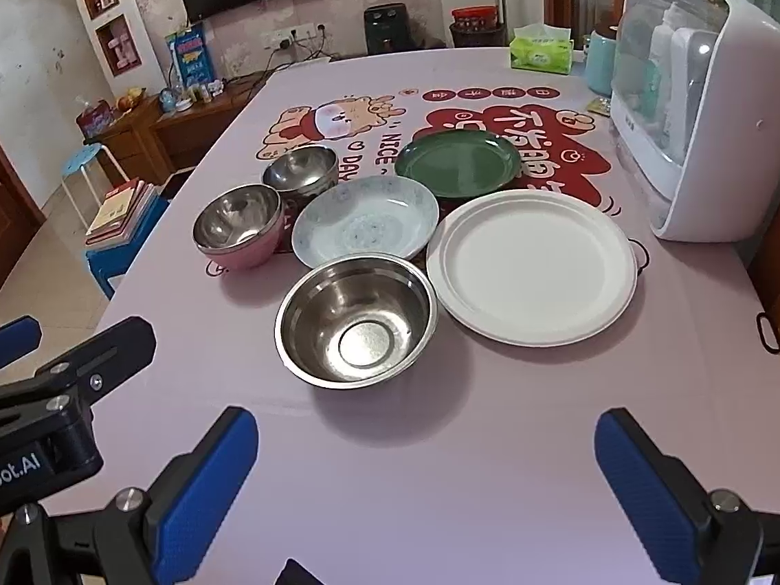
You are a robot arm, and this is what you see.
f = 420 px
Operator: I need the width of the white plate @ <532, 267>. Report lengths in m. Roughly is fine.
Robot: approx. 0.23 m
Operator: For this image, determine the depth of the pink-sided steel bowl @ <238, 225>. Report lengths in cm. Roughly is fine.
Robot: approx. 50 cm
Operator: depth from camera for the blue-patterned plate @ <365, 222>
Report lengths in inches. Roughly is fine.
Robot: approx. 21 in
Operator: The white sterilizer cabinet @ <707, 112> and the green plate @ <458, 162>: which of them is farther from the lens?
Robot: the green plate
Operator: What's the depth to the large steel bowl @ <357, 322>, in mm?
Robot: approx. 429 mm
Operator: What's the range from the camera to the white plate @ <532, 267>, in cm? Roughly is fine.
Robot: approx. 45 cm
